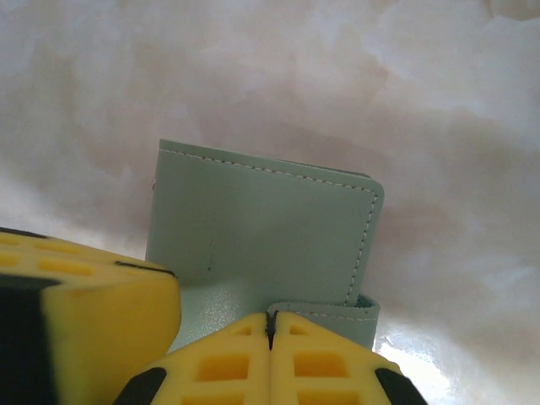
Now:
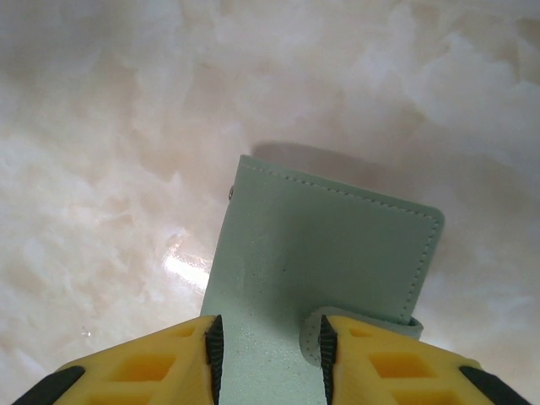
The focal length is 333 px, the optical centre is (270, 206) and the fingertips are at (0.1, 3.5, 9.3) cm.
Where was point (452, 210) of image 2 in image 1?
[432, 178]
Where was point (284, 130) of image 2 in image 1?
[236, 106]
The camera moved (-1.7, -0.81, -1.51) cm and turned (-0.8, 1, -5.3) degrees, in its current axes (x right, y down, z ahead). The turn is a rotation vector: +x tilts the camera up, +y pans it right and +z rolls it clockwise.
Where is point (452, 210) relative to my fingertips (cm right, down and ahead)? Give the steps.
Same point in image 1: (432, 178)
Lens distortion: small
Corrected for the turn = (432, 178) rotated by (0.8, -1, 5.3) degrees = (427, 188)
Parallax in x = 427 - 452 = -25 px
Pixels from centre = 427 - 270 = 157 px
Depth = (focal length * move right - pixels from centre * move ahead) / parallax = (333 * (-1.7) - 157 * (-1.51)) / (-25) = (-566.1 - (-237.07)) / (-25) = -329.03 / (-25) = 13.2 cm
Right of the camera = (x - centre x) * depth / focal length = (452 - 270) * 13.2 / 333 = 7.2 cm
Down from the camera = (y - centre y) * depth / focal length = (210 - 206) * 13.2 / 333 = 0.2 cm
Offset = (right, down, depth) - fingertips = (7.2, 0.2, 13.2) - (0.1, 3.5, 9.3) = (7.1, -3.3, 3.9) cm
If I closed now, would that point be between the fingertips? no
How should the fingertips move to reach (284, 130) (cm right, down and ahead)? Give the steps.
Same point in image 1: (236, 106)
Lens distortion: small
Corrected for the turn = (236, 106) rotated by (0.8, -1, 5.3) degrees = (240, 98)
Parallax in x = 240 - 284 = -44 px
Pixels from centre = 240 - 270 = -30 px
Depth = (focal length * move right - pixels from centre * move ahead) / parallax = (333 * (-1.7) - (-30) * (-1.51)) / (-44) = (-566.1 - 45.3) / (-44) = -611.4 / (-44) = 13.9 cm
Right of the camera = (x - centre x) * depth / focal length = (284 - 270) * 13.9 / 333 = 0.6 cm
Down from the camera = (y - centre y) * depth / focal length = (130 - 206) * 13.9 / 333 = -3.2 cm
Offset = (right, down, depth) - fingertips = (0.6, -3.2, 13.9) - (0.1, 3.5, 9.3) = (0.5, -6.7, 4.6) cm
If I closed now, would that point be between the fingertips? no
